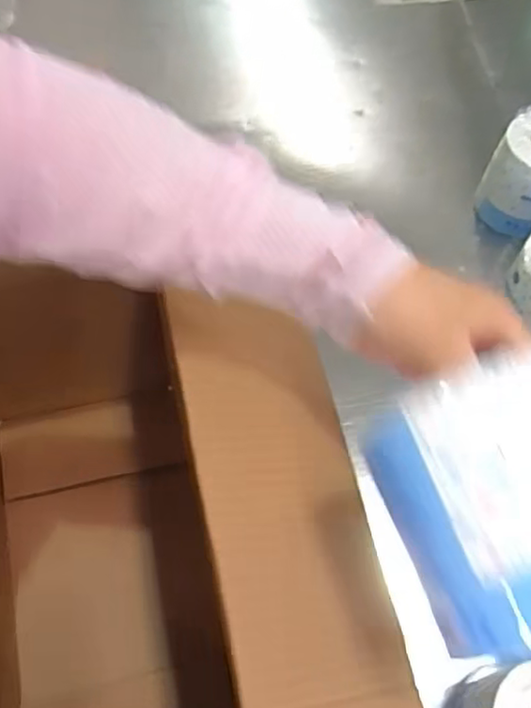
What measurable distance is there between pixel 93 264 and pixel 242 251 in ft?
0.263

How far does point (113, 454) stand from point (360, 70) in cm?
69.6

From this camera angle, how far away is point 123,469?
669mm

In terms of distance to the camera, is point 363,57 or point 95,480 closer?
point 95,480

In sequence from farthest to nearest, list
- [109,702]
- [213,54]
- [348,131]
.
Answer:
[213,54] → [348,131] → [109,702]

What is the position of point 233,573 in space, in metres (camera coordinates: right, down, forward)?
(-0.017, 0.118, 0.332)

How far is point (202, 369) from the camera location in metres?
0.396

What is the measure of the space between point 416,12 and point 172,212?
0.919 metres

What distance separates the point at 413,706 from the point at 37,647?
0.410 m

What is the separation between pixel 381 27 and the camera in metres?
1.052

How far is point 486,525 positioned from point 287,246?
0.162 meters

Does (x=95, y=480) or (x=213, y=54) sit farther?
(x=213, y=54)

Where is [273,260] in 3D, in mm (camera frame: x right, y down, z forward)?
(3, -47, 333)

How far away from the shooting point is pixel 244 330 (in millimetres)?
435

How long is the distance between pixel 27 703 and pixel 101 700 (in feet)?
0.225

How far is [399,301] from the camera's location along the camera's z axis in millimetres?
326

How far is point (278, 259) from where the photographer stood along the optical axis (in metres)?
0.333

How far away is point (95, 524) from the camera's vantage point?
0.646 m

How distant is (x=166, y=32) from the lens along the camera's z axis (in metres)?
1.116

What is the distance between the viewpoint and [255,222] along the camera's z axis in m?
0.324

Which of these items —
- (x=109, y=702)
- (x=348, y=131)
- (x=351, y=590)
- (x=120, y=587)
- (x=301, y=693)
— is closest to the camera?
(x=301, y=693)

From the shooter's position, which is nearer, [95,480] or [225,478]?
[225,478]

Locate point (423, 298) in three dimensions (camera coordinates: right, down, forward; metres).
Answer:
(0.077, -0.027, 0.327)
